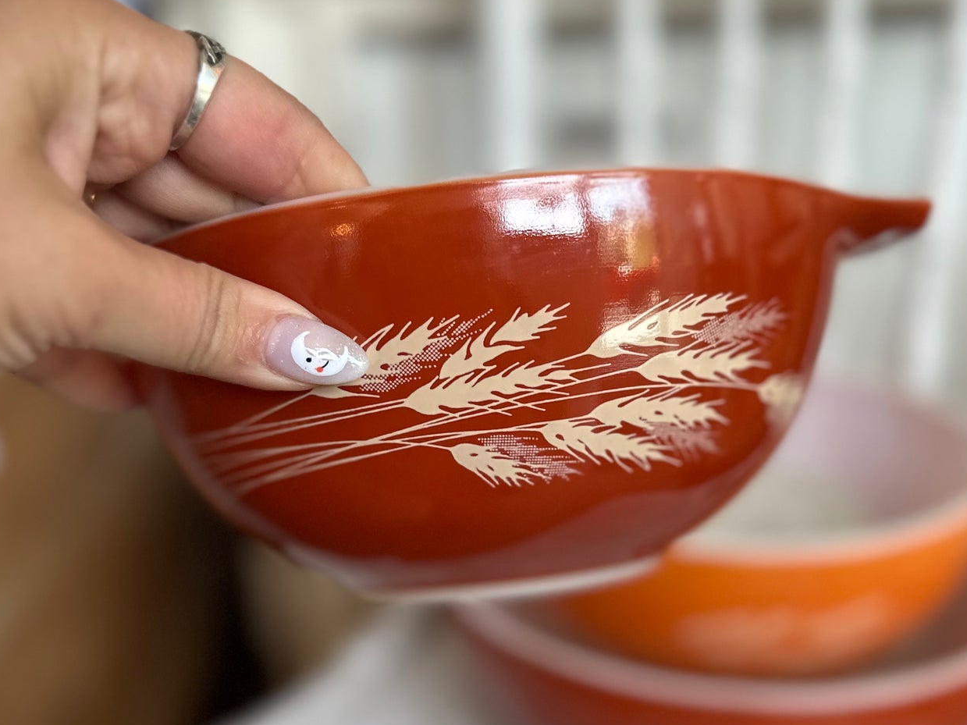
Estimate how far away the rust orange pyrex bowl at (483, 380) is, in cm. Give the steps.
Opposite edges: (167, 248), (927, 204)
Real size ≈ 13.1 cm
Size in the image = √((927 − 167)² + (248 − 204)²) = 761 px
Focal length ≈ 1090 px
Distance from the camera = focal length × real size ÷ size in the image = 1090 × 13.1 ÷ 761 = 18.8 cm
